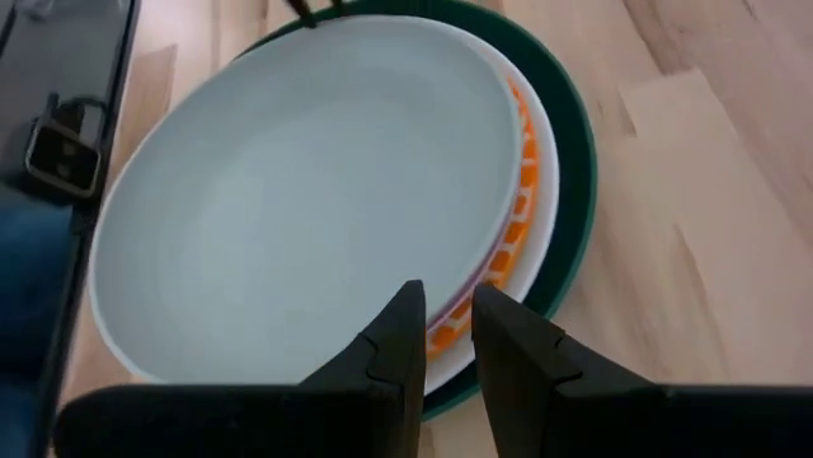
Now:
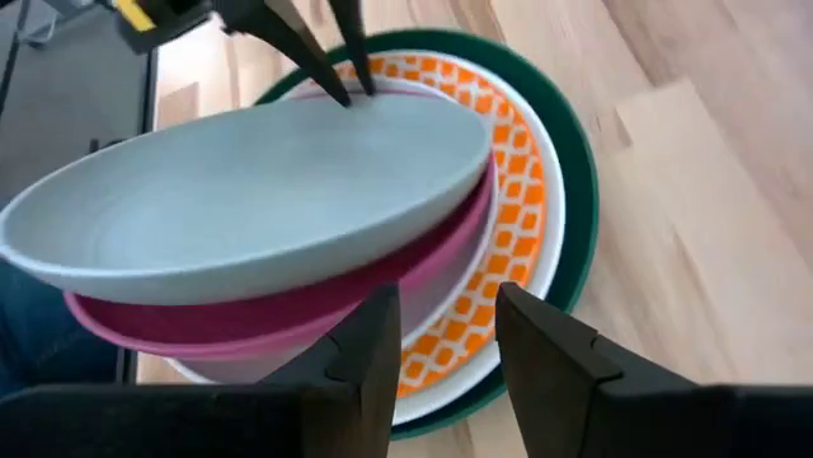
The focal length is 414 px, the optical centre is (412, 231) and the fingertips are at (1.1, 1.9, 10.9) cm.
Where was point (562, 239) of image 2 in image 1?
[551, 230]
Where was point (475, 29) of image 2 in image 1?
[475, 5]
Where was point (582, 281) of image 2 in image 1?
[571, 276]
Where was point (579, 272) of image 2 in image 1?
[569, 266]
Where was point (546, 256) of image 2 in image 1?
[533, 246]
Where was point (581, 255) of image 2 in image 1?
[572, 248]
